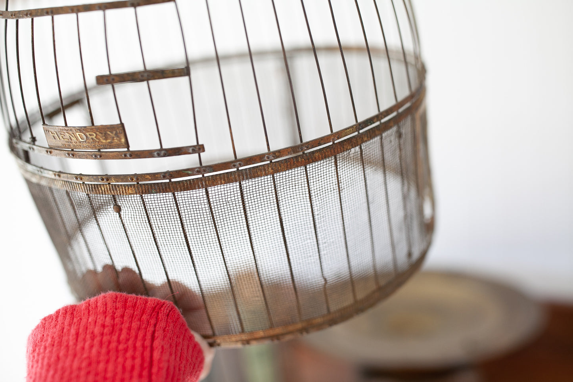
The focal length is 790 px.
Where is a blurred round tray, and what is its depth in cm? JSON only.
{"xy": [435, 325], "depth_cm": 105.9}
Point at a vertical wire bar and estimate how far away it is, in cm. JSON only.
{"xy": [286, 249], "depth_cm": 50.8}
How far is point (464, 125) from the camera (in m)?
1.120
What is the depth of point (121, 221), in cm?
49.8
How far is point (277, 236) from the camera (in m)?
0.503
